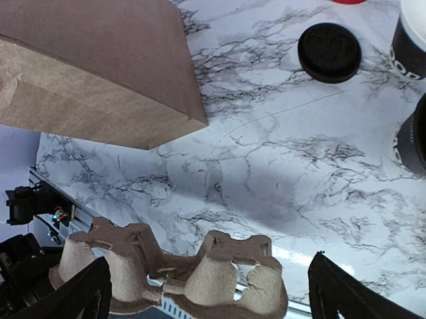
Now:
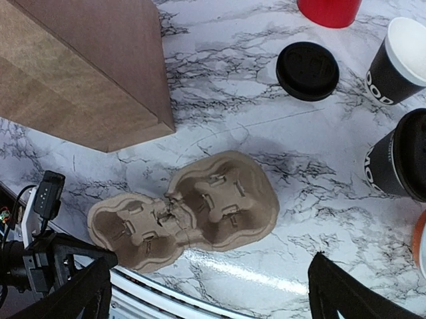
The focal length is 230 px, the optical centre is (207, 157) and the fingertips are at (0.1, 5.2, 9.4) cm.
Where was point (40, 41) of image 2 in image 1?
[66, 71]
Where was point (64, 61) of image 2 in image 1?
[91, 83]
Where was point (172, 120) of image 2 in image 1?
[204, 114]
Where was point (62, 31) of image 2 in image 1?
[82, 60]
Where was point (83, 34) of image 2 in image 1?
[102, 57]
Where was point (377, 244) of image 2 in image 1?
[409, 228]
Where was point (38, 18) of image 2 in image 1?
[59, 55]
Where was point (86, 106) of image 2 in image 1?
[120, 113]
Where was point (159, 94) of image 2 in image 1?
[187, 92]
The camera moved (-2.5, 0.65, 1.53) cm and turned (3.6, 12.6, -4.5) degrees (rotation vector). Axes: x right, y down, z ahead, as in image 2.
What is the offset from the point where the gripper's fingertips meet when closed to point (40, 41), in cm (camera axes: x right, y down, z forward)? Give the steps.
In image 1: (66, 71)
Lens distortion: too large to triangulate
Depth by eye ≈ 10.0 cm
Right of the camera ≈ -10.0 cm
Down from the camera ≈ -6.9 cm
From the fingertips = (right, down, depth) − fingertips = (-10.0, -6.9, 10.0) − (0.1, 5.2, 9.4) = (-10.1, -12.1, 0.6) cm
Between the fingers? no
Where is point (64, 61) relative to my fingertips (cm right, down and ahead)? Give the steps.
In image 1: (91, 83)
Lens distortion: too large to triangulate
Depth by eye ≈ 12.5 cm
Right of the camera ≈ -9.6 cm
Down from the camera ≈ -6.5 cm
From the fingertips = (right, down, depth) − fingertips = (-9.6, -6.5, 12.5) − (0.1, 5.2, 9.4) = (-9.7, -11.7, 3.1) cm
Between the fingers? no
